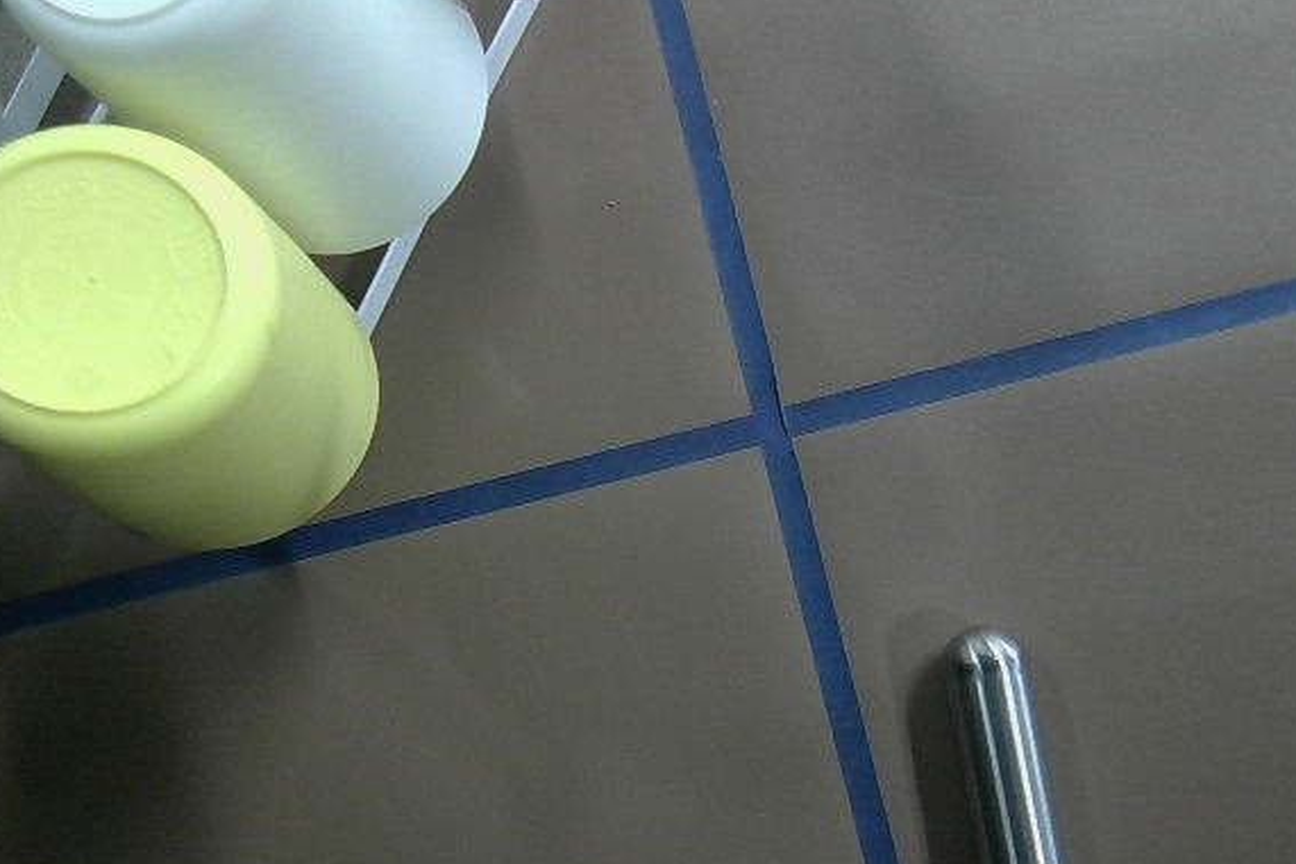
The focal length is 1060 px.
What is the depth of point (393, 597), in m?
0.325
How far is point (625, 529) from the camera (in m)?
0.322
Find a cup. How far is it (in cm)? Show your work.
Pixel: (146, 336)
Edges: (50, 472), (246, 197)
Apparent span = sqrt((246 - 50)**2 + (472 - 197)**2) = 338 px
Actual span ~ 5.6 cm
Depth = focal length * actual span / apparent span = 1060 * 5.6 / 338 = 17.6 cm
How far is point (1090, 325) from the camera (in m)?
0.317
